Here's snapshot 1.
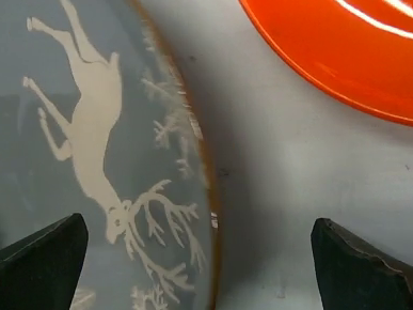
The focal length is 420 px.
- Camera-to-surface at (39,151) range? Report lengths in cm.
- approximately 22.3 cm
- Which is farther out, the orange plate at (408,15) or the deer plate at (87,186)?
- the deer plate
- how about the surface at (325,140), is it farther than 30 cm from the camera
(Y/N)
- N
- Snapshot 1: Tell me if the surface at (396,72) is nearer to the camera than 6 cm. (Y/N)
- N
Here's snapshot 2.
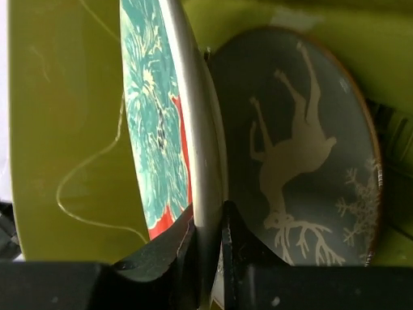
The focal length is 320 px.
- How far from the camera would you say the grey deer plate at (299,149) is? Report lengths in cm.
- approximately 18.8 cm
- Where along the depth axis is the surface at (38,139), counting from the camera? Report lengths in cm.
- approximately 33.3 cm
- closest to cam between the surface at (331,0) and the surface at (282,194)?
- the surface at (331,0)
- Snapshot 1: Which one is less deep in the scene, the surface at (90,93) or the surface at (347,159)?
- the surface at (347,159)
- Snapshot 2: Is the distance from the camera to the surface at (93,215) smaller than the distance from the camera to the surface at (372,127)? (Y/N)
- N
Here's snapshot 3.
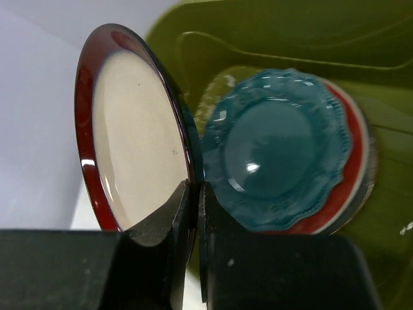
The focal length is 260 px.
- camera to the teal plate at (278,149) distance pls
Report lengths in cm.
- approximately 30.8 cm
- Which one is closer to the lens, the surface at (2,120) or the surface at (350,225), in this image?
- the surface at (350,225)
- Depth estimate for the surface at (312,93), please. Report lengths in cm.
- approximately 28.4 cm
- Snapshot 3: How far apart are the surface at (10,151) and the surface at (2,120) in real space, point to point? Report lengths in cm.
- approximately 7.9 cm
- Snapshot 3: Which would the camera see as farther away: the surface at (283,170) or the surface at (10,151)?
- the surface at (10,151)
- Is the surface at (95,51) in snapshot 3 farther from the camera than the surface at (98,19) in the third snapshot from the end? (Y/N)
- Y
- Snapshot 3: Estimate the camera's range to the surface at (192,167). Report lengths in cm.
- approximately 13.1 cm
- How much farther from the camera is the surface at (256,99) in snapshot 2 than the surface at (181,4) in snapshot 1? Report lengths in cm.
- 5.0 cm
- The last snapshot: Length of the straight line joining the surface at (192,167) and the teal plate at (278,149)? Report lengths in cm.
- approximately 20.1 cm
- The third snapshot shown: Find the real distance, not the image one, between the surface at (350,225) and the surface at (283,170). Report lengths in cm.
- approximately 9.7 cm
